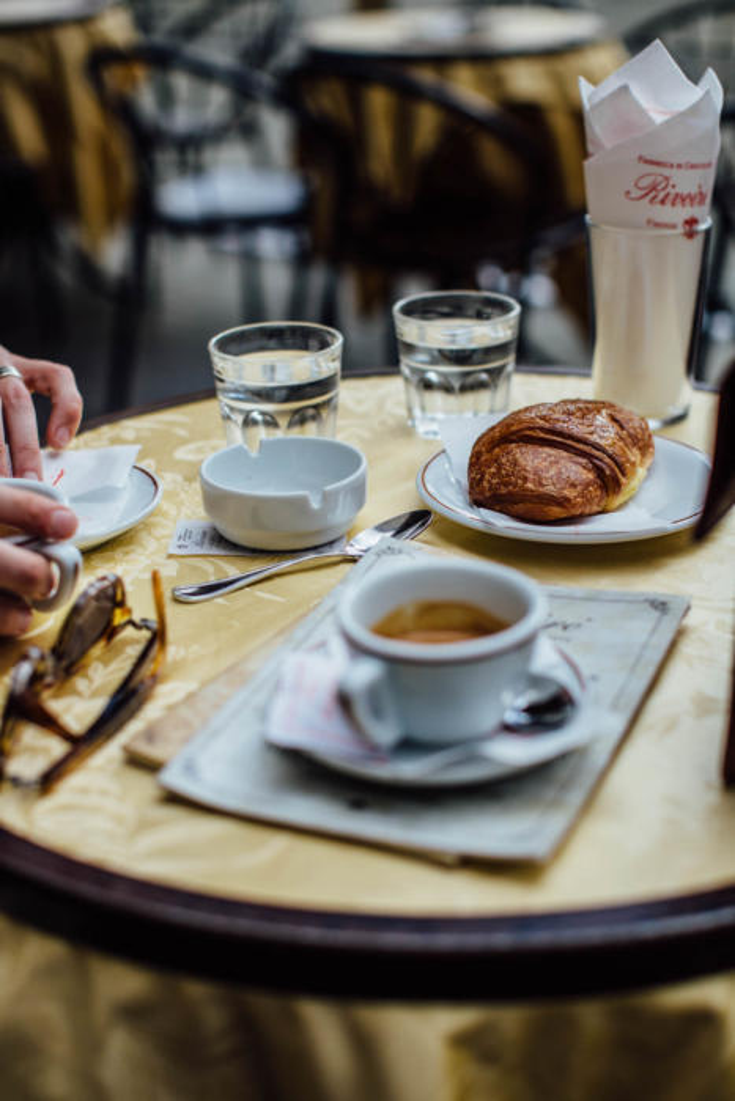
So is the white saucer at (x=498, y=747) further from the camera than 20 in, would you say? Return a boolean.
True
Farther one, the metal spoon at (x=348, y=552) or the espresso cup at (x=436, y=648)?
The metal spoon.
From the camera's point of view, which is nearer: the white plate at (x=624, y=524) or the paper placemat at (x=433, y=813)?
The paper placemat.
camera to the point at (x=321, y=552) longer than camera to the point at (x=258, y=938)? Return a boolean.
True
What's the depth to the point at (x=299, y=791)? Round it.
28 in.
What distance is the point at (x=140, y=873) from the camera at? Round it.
27 in.
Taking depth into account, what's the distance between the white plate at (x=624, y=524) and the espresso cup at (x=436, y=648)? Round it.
11 in.
